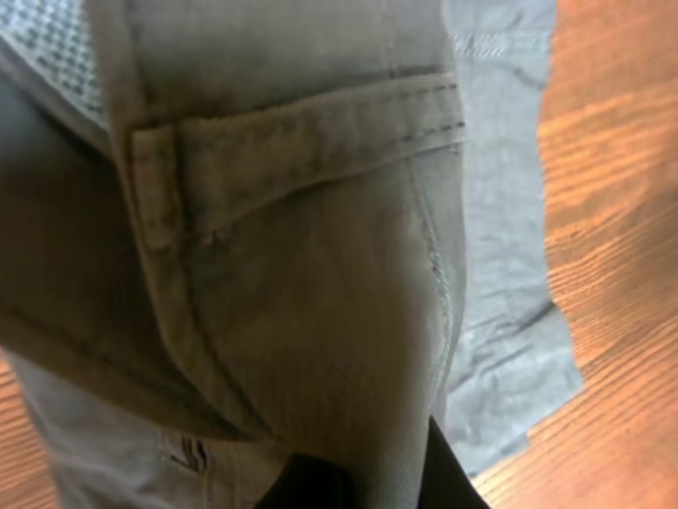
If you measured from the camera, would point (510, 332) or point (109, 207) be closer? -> Closer: point (109, 207)
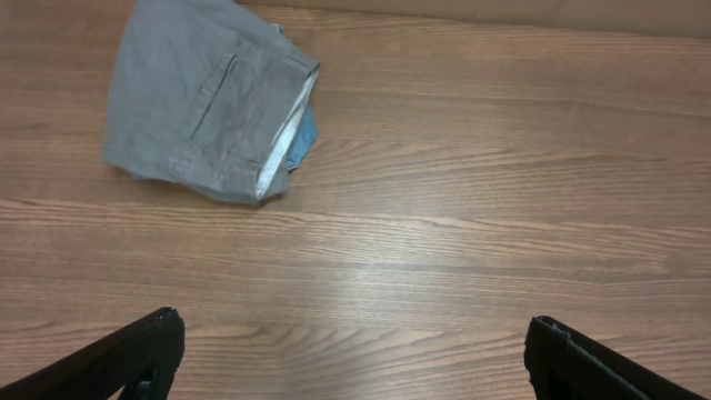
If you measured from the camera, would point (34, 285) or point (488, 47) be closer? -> Closer: point (34, 285)
